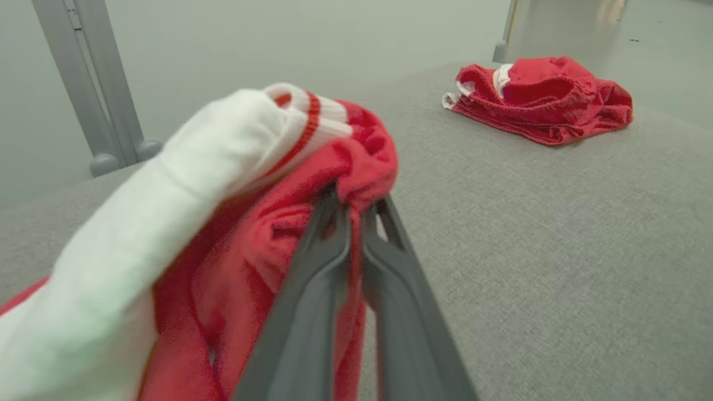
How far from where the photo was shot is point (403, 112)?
0.430 metres

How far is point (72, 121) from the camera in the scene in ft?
1.723

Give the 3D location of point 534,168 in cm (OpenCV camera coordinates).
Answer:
(15.3, -2.8, 34.7)

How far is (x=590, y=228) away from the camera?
29.0 cm

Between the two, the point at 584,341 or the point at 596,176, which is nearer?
the point at 584,341

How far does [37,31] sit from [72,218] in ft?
1.107

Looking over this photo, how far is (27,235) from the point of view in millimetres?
260

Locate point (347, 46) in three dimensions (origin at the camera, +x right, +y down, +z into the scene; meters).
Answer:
(-0.017, -0.308, 0.770)

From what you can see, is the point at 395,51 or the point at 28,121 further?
the point at 395,51

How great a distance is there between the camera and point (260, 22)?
628 millimetres

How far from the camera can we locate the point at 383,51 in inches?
32.99

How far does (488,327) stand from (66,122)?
0.586 metres

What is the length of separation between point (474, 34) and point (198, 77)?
72.7cm

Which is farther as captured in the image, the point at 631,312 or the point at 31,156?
the point at 31,156

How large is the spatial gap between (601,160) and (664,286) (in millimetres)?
146

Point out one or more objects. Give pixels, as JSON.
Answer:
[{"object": "white sleeve", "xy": [147, 231]}]

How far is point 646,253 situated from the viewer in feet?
0.906

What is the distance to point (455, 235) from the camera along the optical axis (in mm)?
273
